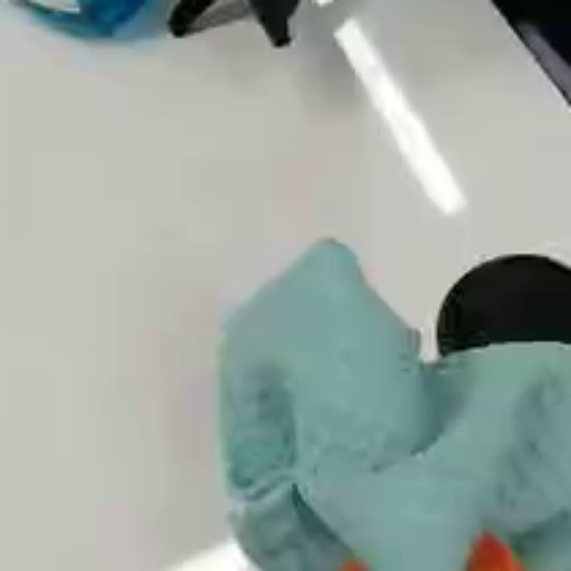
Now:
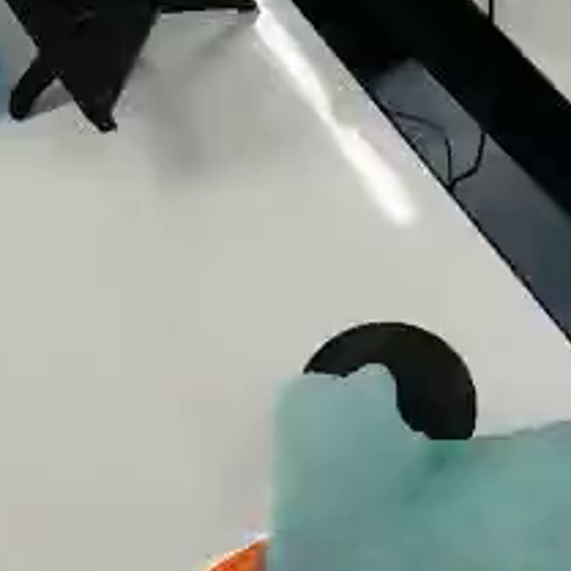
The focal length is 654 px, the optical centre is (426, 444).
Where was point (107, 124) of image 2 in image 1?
[282, 38]
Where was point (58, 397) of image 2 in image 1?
[211, 300]
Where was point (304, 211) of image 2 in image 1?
[454, 144]
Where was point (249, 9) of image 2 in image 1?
out of view
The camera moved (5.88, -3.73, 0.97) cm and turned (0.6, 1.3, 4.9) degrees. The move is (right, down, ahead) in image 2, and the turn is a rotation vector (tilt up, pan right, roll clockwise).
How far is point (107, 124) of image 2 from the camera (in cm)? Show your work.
Match in image 1: (282, 38)
Lens distortion: small
Without the rotation = (282, 38) rotated by (-0.6, -1.3, -4.9) degrees = (233, 59)
Disparity in x = 233 - 107 = 126 px
Pixels from centre = 233 - 426 = -193 px
Depth = (focal length · move right - pixels from centre · move ahead) / disparity = (654 · 5.88 - (-193) · 0.97) / 126 = (3845.52 - (-187.21)) / 126 = 4032.73 / 126 = 32.0 cm
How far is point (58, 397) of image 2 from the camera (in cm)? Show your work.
Match in image 1: (211, 300)
Lens distortion: small
Without the rotation = (211, 300) rotated by (-0.6, -1.3, -4.9) degrees = (184, 326)
Disparity in x = 184 - 58 = 126 px
Pixels from centre = 184 - 426 = -242 px
Depth = (focal length · move right - pixels from centre · move ahead) / disparity = (654 · 5.88 - (-242) · 0.97) / 126 = (3845.52 - (-234.74)) / 126 = 4080.26 / 126 = 32.4 cm
